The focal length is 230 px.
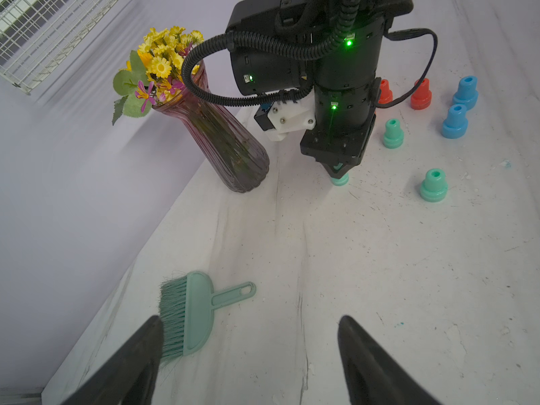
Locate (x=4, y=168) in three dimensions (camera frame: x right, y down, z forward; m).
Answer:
(-0.432, -0.052, 0.336)

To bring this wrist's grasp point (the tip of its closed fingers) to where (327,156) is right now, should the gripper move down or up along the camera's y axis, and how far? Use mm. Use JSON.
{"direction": "up", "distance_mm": 98}

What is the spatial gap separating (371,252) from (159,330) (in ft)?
0.898

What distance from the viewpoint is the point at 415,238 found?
28.8 centimetres

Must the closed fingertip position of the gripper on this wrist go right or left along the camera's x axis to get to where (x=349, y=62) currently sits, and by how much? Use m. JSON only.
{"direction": "right", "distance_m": 0.072}

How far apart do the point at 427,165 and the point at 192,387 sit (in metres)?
0.436

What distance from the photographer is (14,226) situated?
14.34 inches

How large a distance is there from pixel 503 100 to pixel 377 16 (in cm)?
27.5

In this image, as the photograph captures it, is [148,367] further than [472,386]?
No

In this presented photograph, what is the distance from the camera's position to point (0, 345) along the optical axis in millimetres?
398

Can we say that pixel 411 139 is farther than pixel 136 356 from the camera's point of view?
Yes

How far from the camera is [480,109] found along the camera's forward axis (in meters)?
0.329

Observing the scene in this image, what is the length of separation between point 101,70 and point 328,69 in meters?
0.430

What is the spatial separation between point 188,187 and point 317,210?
0.337 metres

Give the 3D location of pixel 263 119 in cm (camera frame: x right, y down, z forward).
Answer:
(-1.0, -10.4, 30.5)

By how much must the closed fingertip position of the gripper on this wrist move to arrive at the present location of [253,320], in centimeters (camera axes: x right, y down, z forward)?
(-1.8, 10.8, 23.0)

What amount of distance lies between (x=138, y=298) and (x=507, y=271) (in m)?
0.555

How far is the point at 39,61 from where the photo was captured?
32.3cm

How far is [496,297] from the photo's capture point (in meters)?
0.236

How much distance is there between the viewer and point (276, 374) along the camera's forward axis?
0.924ft

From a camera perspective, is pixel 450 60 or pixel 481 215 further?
pixel 450 60

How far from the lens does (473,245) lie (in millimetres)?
262

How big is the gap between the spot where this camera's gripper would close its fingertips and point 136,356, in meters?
0.044

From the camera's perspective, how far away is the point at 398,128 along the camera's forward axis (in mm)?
336

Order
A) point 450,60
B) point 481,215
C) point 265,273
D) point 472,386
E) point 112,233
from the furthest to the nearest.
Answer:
1. point 112,233
2. point 450,60
3. point 265,273
4. point 481,215
5. point 472,386

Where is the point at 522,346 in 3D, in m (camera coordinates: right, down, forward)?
(0.216, 0.116, 0.215)

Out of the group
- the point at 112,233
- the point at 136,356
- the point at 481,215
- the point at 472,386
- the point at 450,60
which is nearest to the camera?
the point at 136,356
